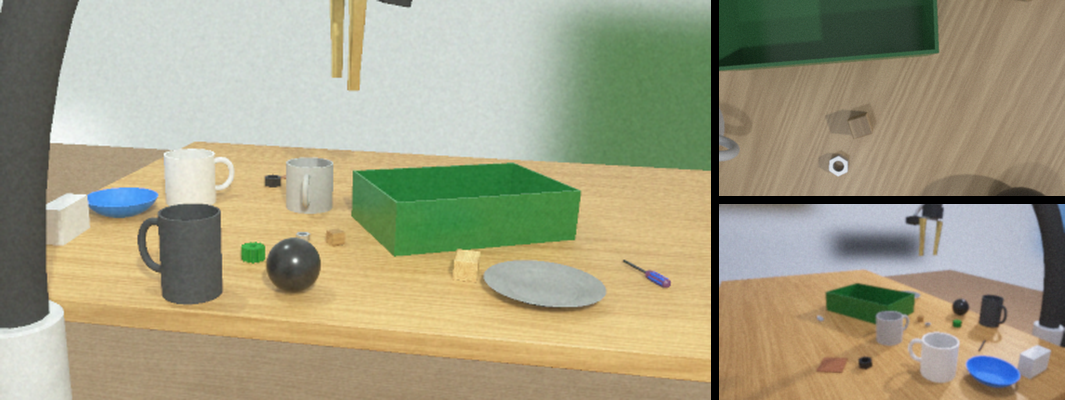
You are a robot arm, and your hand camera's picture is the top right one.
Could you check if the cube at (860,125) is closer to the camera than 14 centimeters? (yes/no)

no

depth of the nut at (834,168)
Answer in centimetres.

34.4 centimeters

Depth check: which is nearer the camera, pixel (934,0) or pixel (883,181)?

pixel (934,0)

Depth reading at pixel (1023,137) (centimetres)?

35.1 centimeters

